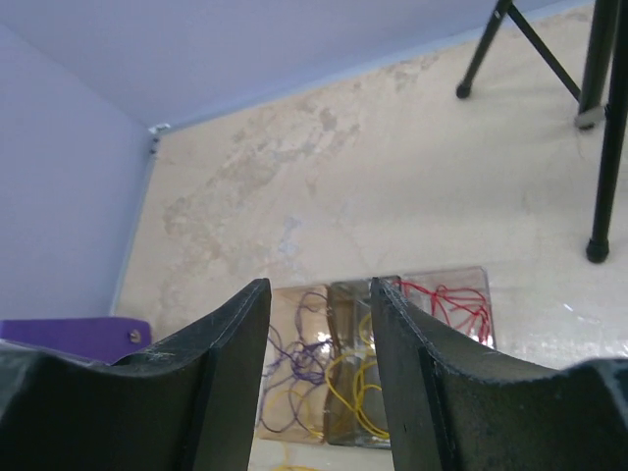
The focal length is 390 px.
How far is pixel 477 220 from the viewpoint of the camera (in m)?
0.44

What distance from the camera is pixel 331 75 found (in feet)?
2.08

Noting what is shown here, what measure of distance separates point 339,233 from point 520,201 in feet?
0.73

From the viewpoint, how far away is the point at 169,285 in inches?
25.12

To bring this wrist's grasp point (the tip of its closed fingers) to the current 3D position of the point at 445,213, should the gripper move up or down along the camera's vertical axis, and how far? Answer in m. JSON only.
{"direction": "up", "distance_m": 0.051}

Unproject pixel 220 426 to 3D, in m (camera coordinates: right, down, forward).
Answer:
(-0.021, 0.039, 0.080)

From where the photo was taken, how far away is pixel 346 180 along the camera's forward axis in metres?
0.55

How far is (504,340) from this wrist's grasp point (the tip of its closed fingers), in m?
0.31

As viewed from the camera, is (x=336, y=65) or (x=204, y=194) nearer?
(x=336, y=65)

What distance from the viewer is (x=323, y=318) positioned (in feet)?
1.59

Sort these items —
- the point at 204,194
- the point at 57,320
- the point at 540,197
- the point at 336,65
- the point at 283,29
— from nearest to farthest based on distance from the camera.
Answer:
the point at 540,197 → the point at 57,320 → the point at 283,29 → the point at 336,65 → the point at 204,194

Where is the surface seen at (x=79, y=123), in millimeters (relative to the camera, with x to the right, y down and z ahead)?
(-455, -222, 718)

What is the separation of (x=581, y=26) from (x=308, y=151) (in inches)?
15.06

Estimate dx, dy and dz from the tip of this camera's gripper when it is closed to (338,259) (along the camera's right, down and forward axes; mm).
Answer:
(23, 6, 358)

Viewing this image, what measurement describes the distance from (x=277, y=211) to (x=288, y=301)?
0.14m

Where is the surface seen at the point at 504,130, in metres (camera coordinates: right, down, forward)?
(0.221, -0.133, 0.462)

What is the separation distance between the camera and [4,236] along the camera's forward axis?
593 millimetres

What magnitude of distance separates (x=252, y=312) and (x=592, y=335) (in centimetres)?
36.8

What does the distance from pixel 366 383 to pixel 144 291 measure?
429 millimetres

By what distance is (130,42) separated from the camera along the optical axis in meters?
0.64

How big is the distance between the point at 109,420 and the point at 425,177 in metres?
0.48

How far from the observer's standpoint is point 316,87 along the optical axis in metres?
0.64

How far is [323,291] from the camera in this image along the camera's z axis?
1.629 ft

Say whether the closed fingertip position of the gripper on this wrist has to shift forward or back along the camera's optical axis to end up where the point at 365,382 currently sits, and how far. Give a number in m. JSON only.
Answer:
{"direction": "forward", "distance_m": 0.281}

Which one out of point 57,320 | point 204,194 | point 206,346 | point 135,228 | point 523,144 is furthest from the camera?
point 135,228

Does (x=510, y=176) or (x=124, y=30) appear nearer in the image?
(x=510, y=176)

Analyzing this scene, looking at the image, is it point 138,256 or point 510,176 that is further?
point 138,256
